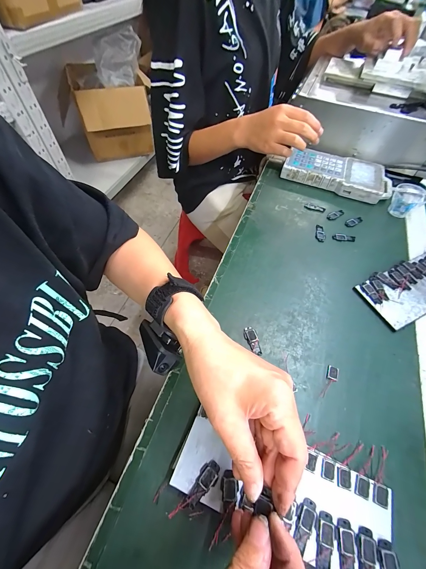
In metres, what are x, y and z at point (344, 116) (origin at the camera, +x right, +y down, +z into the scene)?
(0.271, -0.344, 0.488)

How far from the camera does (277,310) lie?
13.79 inches

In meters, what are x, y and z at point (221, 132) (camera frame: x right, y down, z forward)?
(0.017, -0.311, 0.489)

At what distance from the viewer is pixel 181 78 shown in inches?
18.34

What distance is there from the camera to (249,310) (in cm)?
34.8

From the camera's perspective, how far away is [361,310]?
353mm

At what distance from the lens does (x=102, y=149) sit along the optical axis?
3.931 feet

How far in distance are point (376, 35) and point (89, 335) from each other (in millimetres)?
801

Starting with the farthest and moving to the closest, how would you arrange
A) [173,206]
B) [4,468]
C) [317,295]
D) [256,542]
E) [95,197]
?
[173,206]
[317,295]
[95,197]
[4,468]
[256,542]

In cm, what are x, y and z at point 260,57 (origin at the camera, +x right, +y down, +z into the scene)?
(11.0, -52.9, 55.5)

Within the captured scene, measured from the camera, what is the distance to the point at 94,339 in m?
0.28

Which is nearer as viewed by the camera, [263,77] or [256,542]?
[256,542]

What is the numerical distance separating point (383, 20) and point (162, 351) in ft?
2.46

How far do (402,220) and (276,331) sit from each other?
370 mm

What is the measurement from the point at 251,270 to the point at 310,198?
229 millimetres

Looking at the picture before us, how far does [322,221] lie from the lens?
45.7 cm

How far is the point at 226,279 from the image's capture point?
14.85 inches

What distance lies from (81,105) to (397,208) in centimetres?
129.6

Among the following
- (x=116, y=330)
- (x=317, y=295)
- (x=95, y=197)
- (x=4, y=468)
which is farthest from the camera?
(x=116, y=330)

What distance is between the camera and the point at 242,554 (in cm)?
15.5

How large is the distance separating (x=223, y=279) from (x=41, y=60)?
5.133 feet

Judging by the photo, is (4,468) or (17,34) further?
(17,34)

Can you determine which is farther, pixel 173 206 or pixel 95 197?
pixel 173 206
